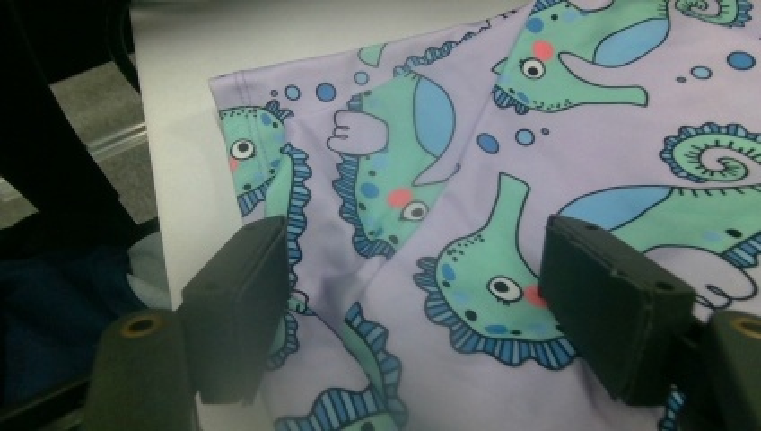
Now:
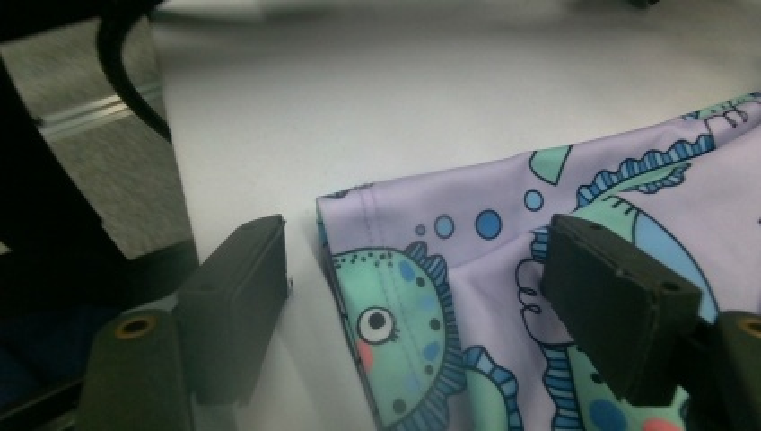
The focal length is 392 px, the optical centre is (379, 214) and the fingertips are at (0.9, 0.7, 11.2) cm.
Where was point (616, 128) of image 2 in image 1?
[421, 31]
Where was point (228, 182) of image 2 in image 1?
[170, 92]
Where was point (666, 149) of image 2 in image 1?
[459, 40]
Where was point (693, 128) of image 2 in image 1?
[478, 25]
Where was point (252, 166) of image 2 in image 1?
[186, 82]
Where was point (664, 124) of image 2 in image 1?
[457, 26]
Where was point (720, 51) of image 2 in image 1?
out of view
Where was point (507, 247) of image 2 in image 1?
[337, 105]
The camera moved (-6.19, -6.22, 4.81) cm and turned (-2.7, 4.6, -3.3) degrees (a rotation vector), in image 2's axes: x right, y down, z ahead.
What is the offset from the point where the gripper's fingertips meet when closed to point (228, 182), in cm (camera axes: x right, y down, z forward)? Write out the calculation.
In image 1: (170, 92)
Lens distortion: small
Without the rotation = (170, 92) rotated by (2.7, -4.6, 3.3) degrees = (132, 51)
Parallax in y = 51 - 182 = -131 px
Pixels from centre = 51 - 214 = -163 px
Depth = (focal length · move down - pixels from centre · move ahead) / parallax = (392 · (-6.22) - (-163) · 4.81) / (-131) = (-2438.24 - (-784.03)) / (-131) = -1654.21 / (-131) = 12.6 cm
Right of the camera = (x - centre x) · depth / focal length = (228 - 379) · 12.6 / 392 = -4.9 cm
Down from the camera = (y - centre y) · depth / focal length = (182 - 214) · 12.6 / 392 = -1.0 cm
From the fingertips = (right, down, depth) - fingertips = (-4.9, -1.0, 12.6) - (0.9, 0.7, 11.2) = (-5.8, -1.7, 1.4) cm
Is that point where the fingertips would close? no
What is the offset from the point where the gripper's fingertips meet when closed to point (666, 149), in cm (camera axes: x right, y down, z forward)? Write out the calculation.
In image 1: (459, 40)
Lens distortion: small
Without the rotation = (459, 40) rotated by (2.7, -4.6, 3.3) degrees = (439, 24)
Parallax in x = 439 - 666 = -227 px
Pixels from centre = 439 - 379 = 60 px
Depth = (focal length · move right - pixels from centre · move ahead) / parallax = (392 · (-6.19) - 60 · 4.81) / (-227) = (-2426.48 - 288.6) / (-227) = -2715.08 / (-227) = 12.0 cm
Right of the camera = (x - centre x) · depth / focal length = (666 - 379) · 12.0 / 392 = 8.8 cm
Down from the camera = (y - centre y) · depth / focal length = (149 - 214) · 12.0 / 392 = -2.0 cm
From the fingertips = (right, down, depth) - fingertips = (8.8, -2.0, 12.0) - (0.9, 0.7, 11.2) = (7.9, -2.7, 0.8) cm
Is that point where the fingertips would close? no
